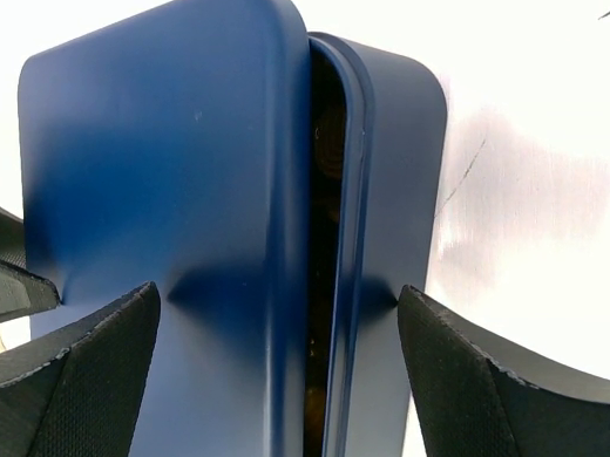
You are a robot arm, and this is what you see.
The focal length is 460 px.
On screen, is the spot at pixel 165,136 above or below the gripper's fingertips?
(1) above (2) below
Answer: 1
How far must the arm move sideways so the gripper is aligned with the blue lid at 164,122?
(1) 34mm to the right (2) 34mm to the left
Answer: 2
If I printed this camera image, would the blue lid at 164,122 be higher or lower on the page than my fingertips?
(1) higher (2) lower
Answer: 1
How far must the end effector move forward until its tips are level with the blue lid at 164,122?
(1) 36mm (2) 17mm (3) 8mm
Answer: 1
